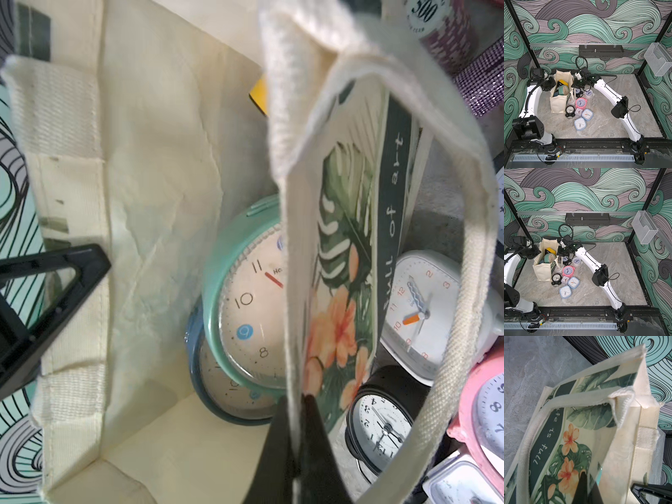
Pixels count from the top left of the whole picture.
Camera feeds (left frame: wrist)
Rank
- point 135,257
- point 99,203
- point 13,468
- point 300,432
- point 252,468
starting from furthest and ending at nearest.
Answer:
point 13,468 → point 252,468 → point 135,257 → point 99,203 → point 300,432

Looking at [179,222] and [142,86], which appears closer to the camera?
[142,86]

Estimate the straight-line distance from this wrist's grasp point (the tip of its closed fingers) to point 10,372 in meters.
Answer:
0.143

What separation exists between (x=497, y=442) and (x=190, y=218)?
10.96 inches

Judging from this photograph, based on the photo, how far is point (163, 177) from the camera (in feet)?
0.653

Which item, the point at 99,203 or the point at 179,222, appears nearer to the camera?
the point at 99,203

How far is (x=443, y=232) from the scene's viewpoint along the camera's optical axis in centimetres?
23.8

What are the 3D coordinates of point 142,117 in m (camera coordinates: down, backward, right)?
(-0.076, -0.181, -0.064)

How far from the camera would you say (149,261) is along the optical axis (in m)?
0.206

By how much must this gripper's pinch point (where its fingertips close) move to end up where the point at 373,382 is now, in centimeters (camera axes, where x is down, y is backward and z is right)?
(6.6, -16.1, 10.2)

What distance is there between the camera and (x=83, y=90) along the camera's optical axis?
156 millimetres

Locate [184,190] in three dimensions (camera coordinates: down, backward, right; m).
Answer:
(-0.041, -0.214, -0.046)

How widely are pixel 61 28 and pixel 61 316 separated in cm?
13.2

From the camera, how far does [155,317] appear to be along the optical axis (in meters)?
0.221

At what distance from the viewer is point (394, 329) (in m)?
0.244

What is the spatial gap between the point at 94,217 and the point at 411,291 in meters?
0.238

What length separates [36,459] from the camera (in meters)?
0.541

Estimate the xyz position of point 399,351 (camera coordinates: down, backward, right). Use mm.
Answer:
(83, -239, 132)

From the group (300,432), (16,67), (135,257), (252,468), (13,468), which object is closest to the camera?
(300,432)

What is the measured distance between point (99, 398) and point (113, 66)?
191 mm

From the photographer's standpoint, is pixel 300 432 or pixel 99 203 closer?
pixel 300 432

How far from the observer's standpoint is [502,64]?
17.8 cm

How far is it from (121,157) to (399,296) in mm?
234

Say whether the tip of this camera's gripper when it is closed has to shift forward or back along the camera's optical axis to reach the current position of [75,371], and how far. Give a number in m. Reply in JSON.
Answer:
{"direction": "forward", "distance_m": 0.099}

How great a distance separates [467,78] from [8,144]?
1.711ft

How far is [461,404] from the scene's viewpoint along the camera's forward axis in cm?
19.8

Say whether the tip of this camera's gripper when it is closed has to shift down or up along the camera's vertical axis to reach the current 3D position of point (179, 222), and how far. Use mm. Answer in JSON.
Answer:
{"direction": "up", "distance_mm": 70}
